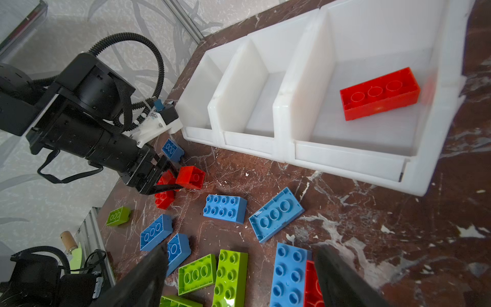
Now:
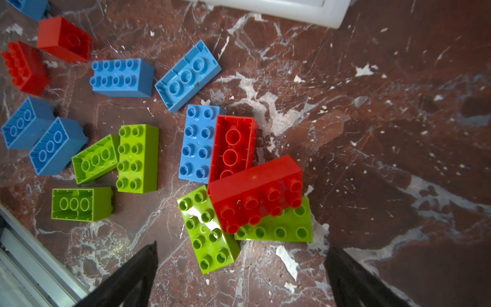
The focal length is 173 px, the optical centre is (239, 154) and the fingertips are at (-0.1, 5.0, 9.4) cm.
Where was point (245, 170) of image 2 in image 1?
out of view
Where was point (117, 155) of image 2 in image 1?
[214, 276]
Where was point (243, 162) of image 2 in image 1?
out of view
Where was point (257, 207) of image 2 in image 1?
out of view
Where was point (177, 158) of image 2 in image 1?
[263, 290]
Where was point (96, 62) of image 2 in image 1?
[209, 196]
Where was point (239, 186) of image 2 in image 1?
out of view
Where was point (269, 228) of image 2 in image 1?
out of view
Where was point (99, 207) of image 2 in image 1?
out of view
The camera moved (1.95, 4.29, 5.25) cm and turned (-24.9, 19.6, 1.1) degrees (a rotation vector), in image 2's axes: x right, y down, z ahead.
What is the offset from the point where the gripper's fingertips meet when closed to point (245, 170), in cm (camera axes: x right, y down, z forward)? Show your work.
Match in image 1: out of view, so can't triangulate
Depth ~ 12.7 cm
Right of the camera = (x - centre x) * depth / focal length = (245 - 239) * 12.7 / 173 = 0.4 cm
Down from the camera = (y - centre y) * depth / focal length = (170 - 154) * 12.7 / 173 = 1.2 cm
From the fingertips = (right, down, depth) - fingertips = (0.4, 1.2, 12.7) - (-0.1, 5.0, 9.4) = (0.5, -3.8, 3.3) cm
Between the fingers? no
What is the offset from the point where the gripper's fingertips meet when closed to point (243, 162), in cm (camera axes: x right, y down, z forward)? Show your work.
Match in image 1: out of view, so can't triangulate
Depth ~ 14.6 cm
Right of the camera = (x - centre x) * depth / focal length = (243 - 239) * 14.6 / 173 = 0.3 cm
Down from the camera = (y - centre y) * depth / focal length = (162 - 154) * 14.6 / 173 = 0.7 cm
From the fingertips = (right, down, depth) - fingertips = (0.3, 0.7, 14.6) - (-0.1, 5.0, 9.4) = (0.4, -4.3, 5.2) cm
Between the fingers? no
